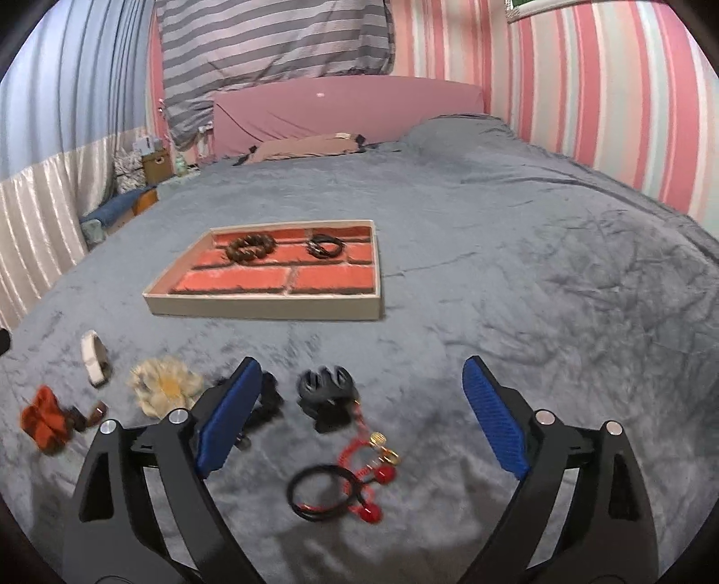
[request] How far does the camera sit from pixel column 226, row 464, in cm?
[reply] 17 cm.
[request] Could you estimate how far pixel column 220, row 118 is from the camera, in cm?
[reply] 159 cm.
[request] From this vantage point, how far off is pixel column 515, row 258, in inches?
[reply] 16 in.
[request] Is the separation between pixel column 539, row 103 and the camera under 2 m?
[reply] Yes.
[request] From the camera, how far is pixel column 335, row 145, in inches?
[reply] 62 in.
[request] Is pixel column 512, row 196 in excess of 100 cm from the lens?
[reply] No.
